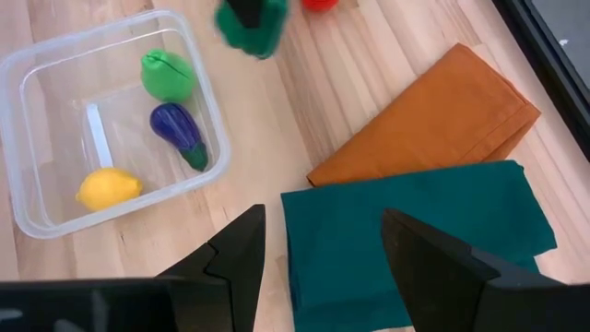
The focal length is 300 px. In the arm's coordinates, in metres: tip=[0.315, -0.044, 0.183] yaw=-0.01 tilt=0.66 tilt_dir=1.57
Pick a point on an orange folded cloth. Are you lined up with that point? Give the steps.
Orange folded cloth: pixel (433, 114)
Where the gripper would land if lowered straight down: (306, 244)
Offset right in the picture: about 0.135 m
Offset up in the picture: about 0.132 m
Picture right, in the arm's axes = (cos(yaw), sin(yaw)) = (cos(-0.01), sin(-0.01)) = (1.000, -0.010)
Picture up, in the arm's axes = (-sin(yaw), cos(yaw)) = (0.010, 1.000)
Move = offset right * picture right + offset up * picture up = 0.135 * (1.000, -0.010) + 0.132 * (0.010, 1.000) = (0.136, 0.131) m
New position = tip + move = (0.315, -0.044) + (0.136, 0.131) = (0.451, 0.087) m
Distance to move = sqrt(0.136^2 + 0.131^2) = 0.189 m
Lined up (within 0.02 m)? 0.189 >= 0.02, so no
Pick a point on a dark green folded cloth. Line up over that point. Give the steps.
Dark green folded cloth: pixel (442, 207)
Where the gripper would land if lowered straight down: (306, 244)
Offset right in the picture: about 0.129 m
Offset up in the picture: about 0.033 m
Picture right, in the arm's axes = (cos(yaw), sin(yaw)) = (cos(-0.01), sin(-0.01)) = (1.000, -0.010)
Picture up, in the arm's axes = (-sin(yaw), cos(yaw)) = (0.010, 1.000)
Move = offset right * picture right + offset up * picture up = 0.129 * (1.000, -0.010) + 0.033 * (0.010, 1.000) = (0.129, 0.032) m
New position = tip + move = (0.315, -0.044) + (0.129, 0.032) = (0.444, -0.012) m
Distance to move = sqrt(0.129^2 + 0.032^2) = 0.133 m
Lined up before the move (within 0.02 m)? 0.133 >= 0.02, so no
